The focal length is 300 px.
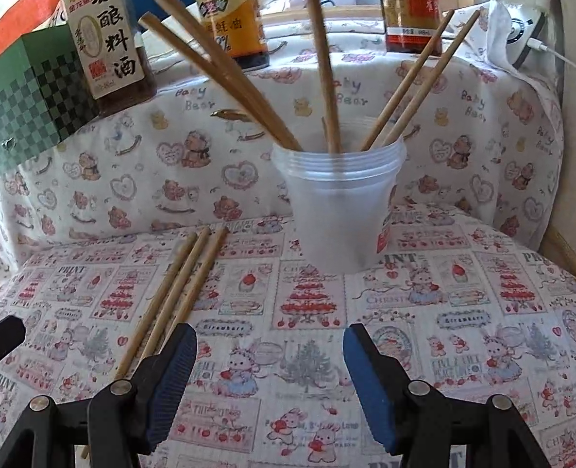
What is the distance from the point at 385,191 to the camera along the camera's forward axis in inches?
7.56

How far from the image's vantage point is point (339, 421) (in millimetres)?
140

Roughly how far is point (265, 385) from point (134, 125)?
0.823 ft

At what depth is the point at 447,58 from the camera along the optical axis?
6.15 inches

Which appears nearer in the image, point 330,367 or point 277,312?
point 330,367

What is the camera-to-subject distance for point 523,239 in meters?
0.30

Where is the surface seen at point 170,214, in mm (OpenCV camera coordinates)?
(-127, -22, 306)

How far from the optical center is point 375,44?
285 mm

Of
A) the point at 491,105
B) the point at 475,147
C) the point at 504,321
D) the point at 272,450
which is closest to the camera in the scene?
the point at 272,450

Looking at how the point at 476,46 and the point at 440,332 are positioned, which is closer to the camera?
the point at 440,332

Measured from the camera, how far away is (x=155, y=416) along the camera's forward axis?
6.4cm

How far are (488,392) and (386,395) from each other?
4.90 inches

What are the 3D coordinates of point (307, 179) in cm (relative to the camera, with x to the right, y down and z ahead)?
(1.2, -3.4, 18.1)

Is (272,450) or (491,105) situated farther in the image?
(491,105)

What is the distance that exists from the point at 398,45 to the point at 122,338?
0.37 meters

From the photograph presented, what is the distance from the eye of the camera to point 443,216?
0.901 feet

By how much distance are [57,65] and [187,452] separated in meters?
0.36

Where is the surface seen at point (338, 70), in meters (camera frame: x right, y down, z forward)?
(0.043, -0.137, 0.221)

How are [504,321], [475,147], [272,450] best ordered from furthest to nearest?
[475,147] → [504,321] → [272,450]

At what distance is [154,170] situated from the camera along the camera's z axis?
275 mm

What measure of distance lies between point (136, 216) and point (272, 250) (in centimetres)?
16.5

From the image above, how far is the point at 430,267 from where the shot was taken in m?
0.22

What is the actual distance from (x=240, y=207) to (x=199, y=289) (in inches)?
4.11
